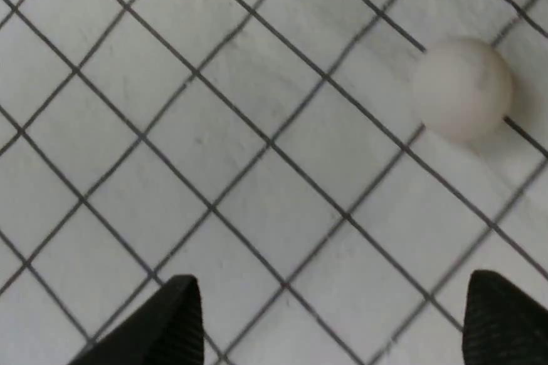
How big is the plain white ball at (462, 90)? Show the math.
Physical size ≈ 4.2 cm
Endpoints: (462, 37), (462, 141)
Size in pixels = 141 − 37 = 104 px
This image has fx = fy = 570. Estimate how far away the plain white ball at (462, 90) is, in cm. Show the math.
Distance from the camera = focal length × physical size / size in pixels = 570 × 4.2 / 104 = 23.0 cm
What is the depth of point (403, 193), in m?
0.251
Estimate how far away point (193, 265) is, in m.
0.259
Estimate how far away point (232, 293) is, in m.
0.255
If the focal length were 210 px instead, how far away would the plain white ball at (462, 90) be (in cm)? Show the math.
Distance from the camera = focal length × physical size / size in pixels = 210 × 4.2 / 104 = 8.5 cm
